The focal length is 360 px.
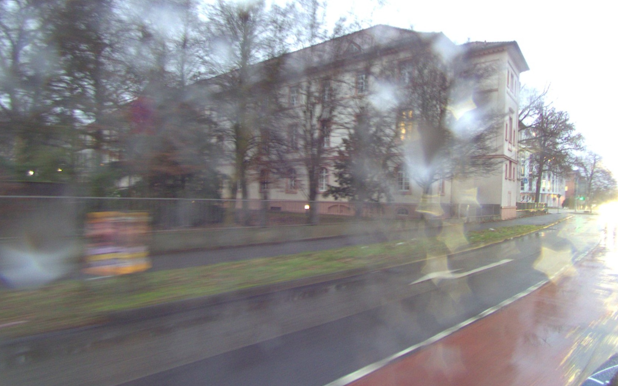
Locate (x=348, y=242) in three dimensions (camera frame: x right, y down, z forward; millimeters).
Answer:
(1270, 1555, 11803)

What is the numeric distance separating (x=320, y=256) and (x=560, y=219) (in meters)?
29.5

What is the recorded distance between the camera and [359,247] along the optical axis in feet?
33.8

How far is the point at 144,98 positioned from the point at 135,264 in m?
3.66

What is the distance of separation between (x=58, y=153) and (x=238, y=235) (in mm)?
6550

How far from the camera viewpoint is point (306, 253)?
9.23m

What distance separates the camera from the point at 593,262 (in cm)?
914

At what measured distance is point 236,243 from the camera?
411 inches

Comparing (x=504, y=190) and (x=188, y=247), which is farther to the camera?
(x=504, y=190)

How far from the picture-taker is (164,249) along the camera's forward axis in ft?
29.5

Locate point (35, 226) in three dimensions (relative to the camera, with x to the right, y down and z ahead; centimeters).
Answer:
(-808, 96, 1072)

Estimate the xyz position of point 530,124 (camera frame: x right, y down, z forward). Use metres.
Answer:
(20.17, -5.97, 33.38)

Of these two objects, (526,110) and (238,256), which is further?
(526,110)

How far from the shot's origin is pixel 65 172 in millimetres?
11513

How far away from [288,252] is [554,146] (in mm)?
34464

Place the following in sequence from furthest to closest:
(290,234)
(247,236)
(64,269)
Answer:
(290,234), (247,236), (64,269)

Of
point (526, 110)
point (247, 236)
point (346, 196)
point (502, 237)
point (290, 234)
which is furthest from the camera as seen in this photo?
point (526, 110)

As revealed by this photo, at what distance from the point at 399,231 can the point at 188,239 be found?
9.42m

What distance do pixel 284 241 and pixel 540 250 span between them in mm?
7955

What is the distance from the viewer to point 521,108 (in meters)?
31.8

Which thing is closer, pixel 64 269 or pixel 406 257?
pixel 64 269

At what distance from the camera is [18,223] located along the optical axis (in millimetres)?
10249

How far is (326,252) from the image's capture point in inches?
373
